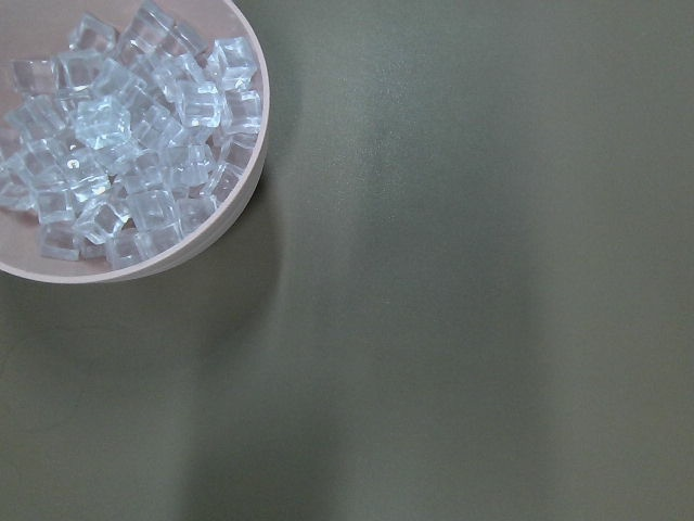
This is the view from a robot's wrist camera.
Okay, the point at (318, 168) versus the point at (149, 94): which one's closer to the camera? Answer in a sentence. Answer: Of the point at (318, 168) and the point at (149, 94), the one in front from the camera's view is the point at (149, 94).
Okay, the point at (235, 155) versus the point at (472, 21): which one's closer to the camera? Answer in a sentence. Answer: Of the point at (235, 155) and the point at (472, 21), the one in front from the camera's view is the point at (235, 155).
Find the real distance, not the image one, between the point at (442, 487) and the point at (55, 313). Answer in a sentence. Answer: The Euclidean distance from the point at (442, 487) to the point at (55, 313) measures 29.0 centimeters.
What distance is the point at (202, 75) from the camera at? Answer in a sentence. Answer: The depth of the point at (202, 75) is 32.6 centimeters.
